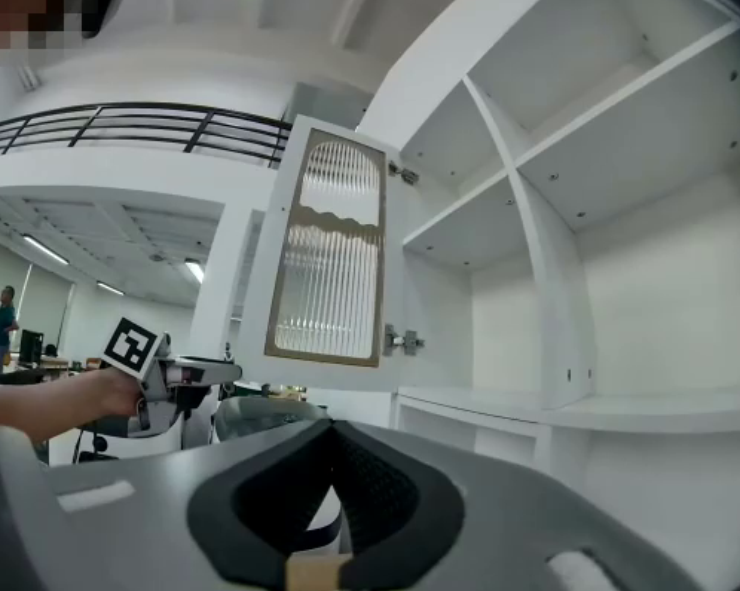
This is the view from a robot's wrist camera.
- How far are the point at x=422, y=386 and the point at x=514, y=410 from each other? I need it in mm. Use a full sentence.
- Taking depth into account, the point at x=422, y=386 and the point at x=514, y=410 are 257 mm apart.
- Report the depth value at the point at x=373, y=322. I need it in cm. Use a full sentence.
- From where the picture was taken, the point at x=373, y=322 is about 43.3 cm away.
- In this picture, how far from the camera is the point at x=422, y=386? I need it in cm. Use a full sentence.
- The z-distance from the camera to the point at x=422, y=386 is 44.8 cm.
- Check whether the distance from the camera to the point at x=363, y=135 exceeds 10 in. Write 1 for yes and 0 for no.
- 1
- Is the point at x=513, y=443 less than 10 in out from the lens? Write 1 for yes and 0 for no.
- 0
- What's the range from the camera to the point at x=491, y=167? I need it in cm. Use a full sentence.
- Looking through the camera, the point at x=491, y=167 is about 58.7 cm away.
